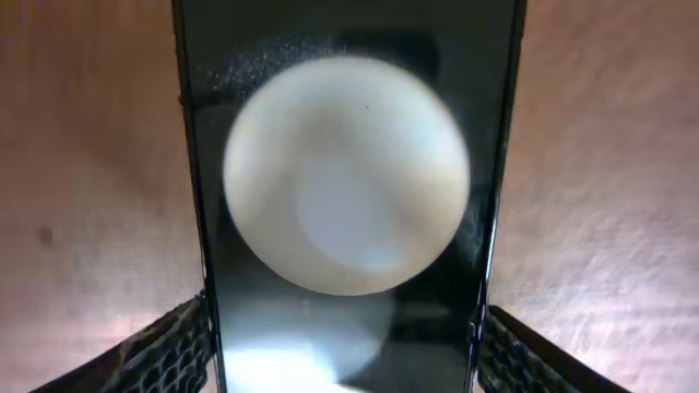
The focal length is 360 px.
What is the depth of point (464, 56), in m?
0.08
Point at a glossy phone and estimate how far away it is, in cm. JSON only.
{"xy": [350, 197], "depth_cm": 8.8}
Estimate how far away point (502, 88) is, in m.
0.08
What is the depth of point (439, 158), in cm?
8.3
